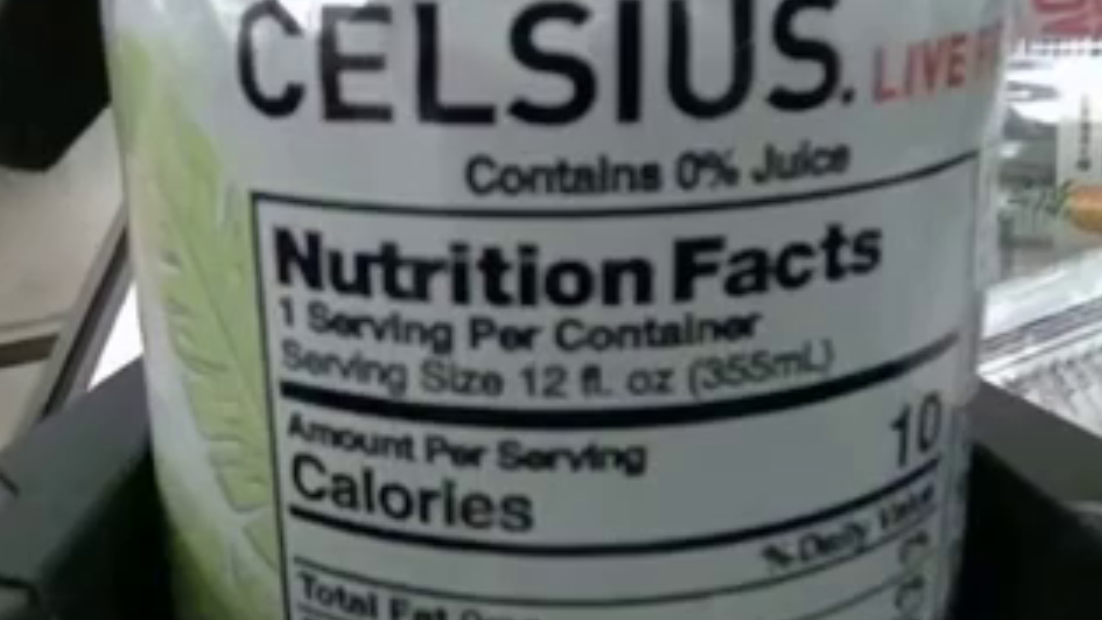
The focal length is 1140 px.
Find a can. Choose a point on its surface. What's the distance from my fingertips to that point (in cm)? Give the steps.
Where the fingertips would meet: at (537, 399), depth ~ 10.9 cm
Can: at (561, 1), depth ~ 5.4 cm
Ahead = object depth - fingertip depth = 5.4 - 10.9 = -5.5 cm
Right of the fingertips ~ -0.4 cm
Down from the fingertips ~ -2.8 cm
Distance = sqrt(ahead**2 + right**2 + down**2) = sqrt((-5.5)**2 + (-0.4)**2 + (-2.8)**2) = 6.2 cm
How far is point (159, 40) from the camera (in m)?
0.063
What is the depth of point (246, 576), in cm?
6.7
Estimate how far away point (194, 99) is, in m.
0.062
